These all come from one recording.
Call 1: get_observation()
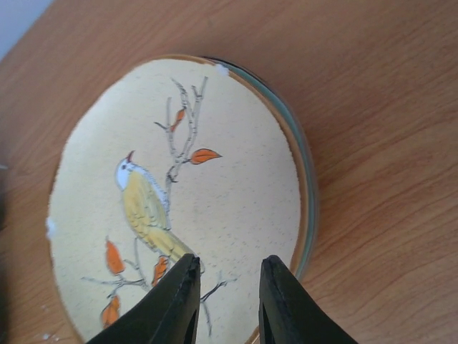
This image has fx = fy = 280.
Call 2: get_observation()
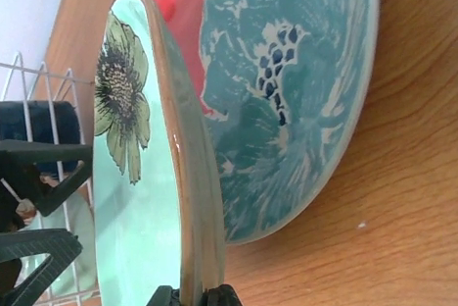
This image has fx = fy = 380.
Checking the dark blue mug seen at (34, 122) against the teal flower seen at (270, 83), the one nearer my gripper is the teal flower.
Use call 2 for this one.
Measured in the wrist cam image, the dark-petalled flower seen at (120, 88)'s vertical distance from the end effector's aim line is 18 mm up.
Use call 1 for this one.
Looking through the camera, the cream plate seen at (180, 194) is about 180 mm away.
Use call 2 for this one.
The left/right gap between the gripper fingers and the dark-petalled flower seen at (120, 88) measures 40 mm to the left.
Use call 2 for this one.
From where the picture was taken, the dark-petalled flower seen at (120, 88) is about 199 mm away.
